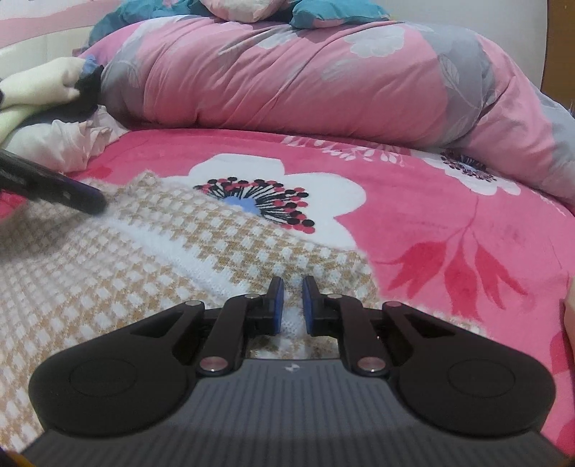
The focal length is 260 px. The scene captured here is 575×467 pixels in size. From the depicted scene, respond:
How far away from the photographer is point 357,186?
0.297 metres

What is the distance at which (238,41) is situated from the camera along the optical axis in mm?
354

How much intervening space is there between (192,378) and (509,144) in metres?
0.557

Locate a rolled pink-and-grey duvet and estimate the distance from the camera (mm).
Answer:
[306,79], 354 mm

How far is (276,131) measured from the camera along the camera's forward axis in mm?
418

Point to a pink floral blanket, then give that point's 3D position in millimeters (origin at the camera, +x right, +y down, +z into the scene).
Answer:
(431, 223), at (146, 2, 251)

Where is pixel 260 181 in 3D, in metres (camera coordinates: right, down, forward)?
(-0.034, -0.044, 0.293)

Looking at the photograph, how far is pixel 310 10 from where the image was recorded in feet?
1.062

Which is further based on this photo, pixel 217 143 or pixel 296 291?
pixel 217 143

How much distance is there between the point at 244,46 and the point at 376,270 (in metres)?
0.378

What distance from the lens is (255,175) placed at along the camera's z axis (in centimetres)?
30.4

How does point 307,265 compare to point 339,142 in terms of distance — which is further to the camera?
point 339,142

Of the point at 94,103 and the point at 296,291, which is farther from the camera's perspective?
the point at 94,103

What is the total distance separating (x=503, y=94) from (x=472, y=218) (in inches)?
11.73

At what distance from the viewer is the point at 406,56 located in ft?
1.059

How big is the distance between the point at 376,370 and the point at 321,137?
1.309 feet

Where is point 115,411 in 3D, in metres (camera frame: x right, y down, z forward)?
(-0.035, 0.038, 0.035)

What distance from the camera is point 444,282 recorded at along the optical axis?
0.186 metres

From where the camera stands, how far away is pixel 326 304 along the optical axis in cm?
9.5
